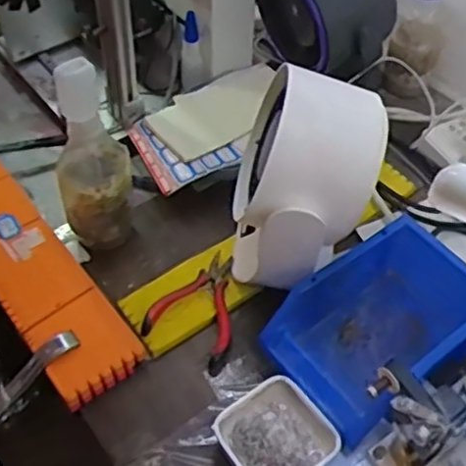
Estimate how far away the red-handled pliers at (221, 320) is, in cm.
66.0
